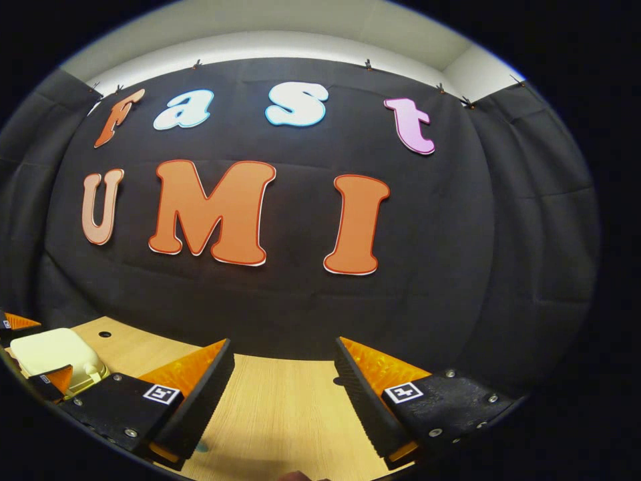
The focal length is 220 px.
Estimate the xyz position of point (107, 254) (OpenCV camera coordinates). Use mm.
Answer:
(-670, 45, 432)

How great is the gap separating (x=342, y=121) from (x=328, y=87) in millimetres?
171

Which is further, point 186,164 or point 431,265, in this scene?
point 431,265

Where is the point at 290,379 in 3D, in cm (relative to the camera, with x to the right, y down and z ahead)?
(-6.6, 45.8, 50.3)

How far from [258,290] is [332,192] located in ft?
1.152

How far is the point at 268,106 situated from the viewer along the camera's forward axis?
0.517 metres

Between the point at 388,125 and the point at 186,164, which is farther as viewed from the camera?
the point at 388,125

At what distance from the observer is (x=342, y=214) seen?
0.553m

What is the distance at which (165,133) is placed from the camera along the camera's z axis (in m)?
0.472

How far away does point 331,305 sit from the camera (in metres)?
0.571

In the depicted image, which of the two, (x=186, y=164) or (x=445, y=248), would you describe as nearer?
(x=186, y=164)

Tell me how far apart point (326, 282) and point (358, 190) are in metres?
0.289

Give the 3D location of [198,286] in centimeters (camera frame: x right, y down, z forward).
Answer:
(-32.7, 14.5, 50.3)

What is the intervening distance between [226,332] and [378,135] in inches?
31.84

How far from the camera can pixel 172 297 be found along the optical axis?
493 millimetres

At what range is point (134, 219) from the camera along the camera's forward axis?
45.4 cm

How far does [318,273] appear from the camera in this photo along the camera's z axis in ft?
1.816

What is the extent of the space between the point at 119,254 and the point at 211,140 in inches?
19.43

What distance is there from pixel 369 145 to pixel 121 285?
0.915 meters

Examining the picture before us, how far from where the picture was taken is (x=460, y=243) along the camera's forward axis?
24.47 inches

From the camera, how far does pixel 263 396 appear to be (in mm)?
400
